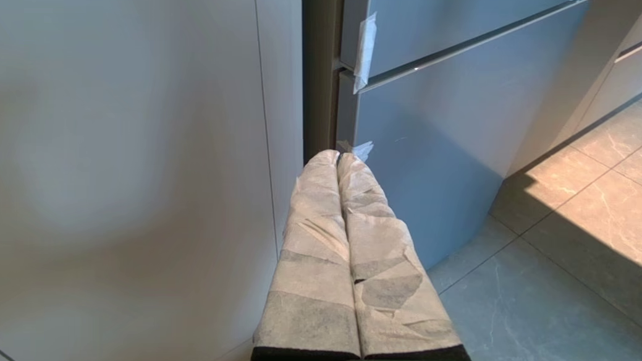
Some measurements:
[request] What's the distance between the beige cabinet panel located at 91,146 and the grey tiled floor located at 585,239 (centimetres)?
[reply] about 155.5 cm
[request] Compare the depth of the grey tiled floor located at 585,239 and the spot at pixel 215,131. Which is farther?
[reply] the grey tiled floor located at 585,239
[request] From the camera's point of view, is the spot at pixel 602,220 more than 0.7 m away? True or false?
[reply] true
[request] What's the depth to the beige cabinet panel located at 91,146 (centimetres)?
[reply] about 45.1 cm
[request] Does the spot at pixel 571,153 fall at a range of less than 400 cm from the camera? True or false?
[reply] true
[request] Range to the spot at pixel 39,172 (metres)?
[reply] about 0.429 m
